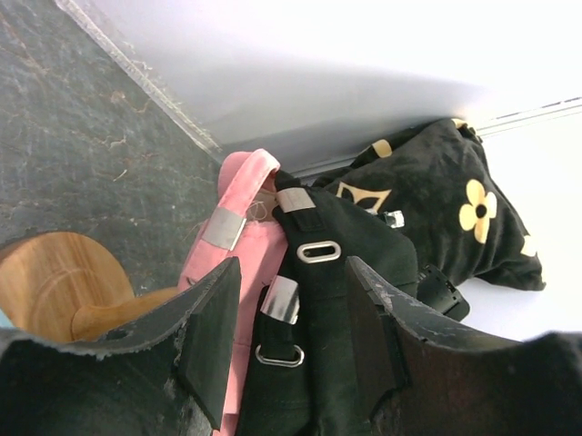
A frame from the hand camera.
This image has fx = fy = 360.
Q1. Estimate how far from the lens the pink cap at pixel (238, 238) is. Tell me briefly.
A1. Depth: 0.188 metres.

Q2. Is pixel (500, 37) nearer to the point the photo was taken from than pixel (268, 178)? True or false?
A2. false

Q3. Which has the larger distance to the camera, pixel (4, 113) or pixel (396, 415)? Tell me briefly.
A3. The farther one is pixel (4, 113).

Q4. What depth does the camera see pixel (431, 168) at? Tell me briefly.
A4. That's 0.668 metres.

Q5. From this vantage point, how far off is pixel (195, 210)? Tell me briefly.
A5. It's 0.595 metres away.

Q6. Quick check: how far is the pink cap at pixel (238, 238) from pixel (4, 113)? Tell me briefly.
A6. They're about 0.236 metres apart.

